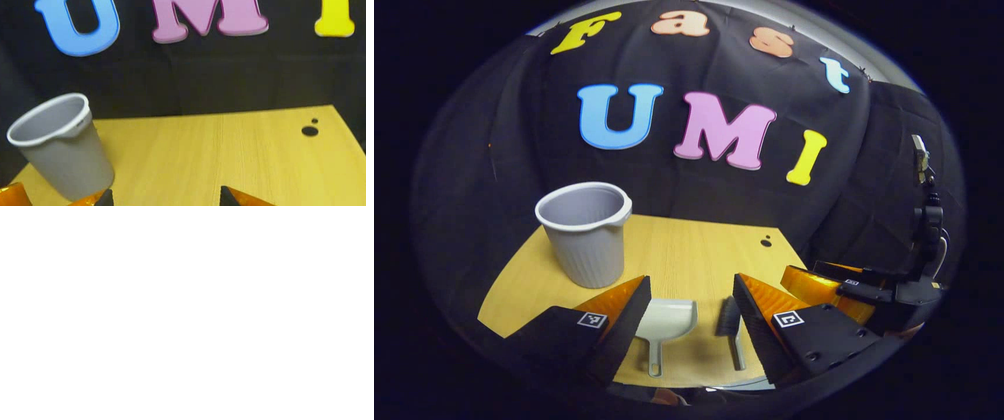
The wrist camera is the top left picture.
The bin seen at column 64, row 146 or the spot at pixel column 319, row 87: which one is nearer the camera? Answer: the bin seen at column 64, row 146
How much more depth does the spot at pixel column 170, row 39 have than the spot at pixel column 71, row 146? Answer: 16.9cm more distance.
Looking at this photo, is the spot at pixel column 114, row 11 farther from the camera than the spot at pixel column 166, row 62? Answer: Nope
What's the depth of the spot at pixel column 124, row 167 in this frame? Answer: Roughly 56.4cm.
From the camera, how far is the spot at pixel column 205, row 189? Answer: The camera is 45.7cm from the spot at pixel column 205, row 189.
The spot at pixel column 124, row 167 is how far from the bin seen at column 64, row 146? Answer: Just about 23.6cm.
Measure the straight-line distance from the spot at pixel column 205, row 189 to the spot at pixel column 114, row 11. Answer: 53.3cm
